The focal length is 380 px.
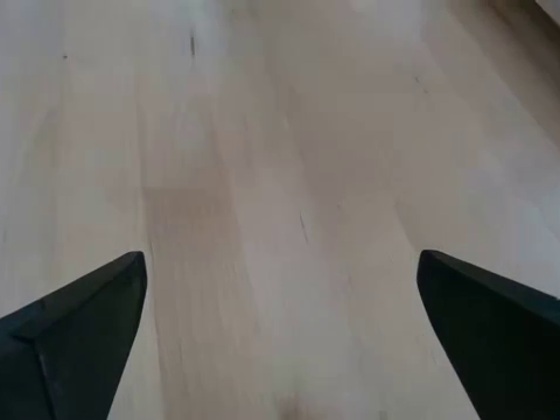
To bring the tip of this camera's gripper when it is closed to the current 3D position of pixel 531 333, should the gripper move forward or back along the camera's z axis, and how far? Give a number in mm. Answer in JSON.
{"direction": "back", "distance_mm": 34}

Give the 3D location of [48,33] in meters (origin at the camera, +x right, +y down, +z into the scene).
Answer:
(-0.166, -0.127, 0.256)

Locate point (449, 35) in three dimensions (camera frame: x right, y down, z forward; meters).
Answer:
(0.144, -0.149, 0.338)

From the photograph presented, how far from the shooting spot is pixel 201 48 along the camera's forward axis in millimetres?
275

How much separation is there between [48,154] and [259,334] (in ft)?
0.505

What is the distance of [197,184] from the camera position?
0.701 feet

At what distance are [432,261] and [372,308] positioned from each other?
97mm

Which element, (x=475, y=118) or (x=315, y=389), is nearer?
(x=315, y=389)

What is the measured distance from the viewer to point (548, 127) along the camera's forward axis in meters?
0.296

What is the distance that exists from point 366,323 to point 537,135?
0.665 ft

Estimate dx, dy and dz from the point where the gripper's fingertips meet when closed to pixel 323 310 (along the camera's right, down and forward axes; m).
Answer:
(0.021, 0.031, 0.080)

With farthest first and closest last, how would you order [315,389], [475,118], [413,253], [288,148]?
1. [475,118]
2. [288,148]
3. [413,253]
4. [315,389]

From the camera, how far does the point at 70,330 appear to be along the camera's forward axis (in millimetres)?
66

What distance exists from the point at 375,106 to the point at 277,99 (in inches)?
2.75

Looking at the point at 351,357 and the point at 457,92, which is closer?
the point at 351,357

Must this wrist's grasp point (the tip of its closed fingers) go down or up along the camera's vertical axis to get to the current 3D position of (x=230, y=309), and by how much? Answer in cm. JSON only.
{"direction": "down", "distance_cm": 3.0}

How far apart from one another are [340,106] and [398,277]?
124 millimetres

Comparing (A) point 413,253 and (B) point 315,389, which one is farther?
(A) point 413,253

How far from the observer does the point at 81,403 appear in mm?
71

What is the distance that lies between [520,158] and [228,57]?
21.4cm

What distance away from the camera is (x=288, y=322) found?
0.184 m

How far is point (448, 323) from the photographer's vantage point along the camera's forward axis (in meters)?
0.099

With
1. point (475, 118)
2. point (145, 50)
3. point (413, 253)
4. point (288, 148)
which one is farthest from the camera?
point (475, 118)

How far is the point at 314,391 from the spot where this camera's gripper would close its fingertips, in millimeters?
88

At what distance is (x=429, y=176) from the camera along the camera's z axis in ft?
0.818

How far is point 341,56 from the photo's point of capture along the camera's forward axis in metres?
0.297

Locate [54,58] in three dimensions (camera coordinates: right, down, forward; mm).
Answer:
(-154, -103, 244)
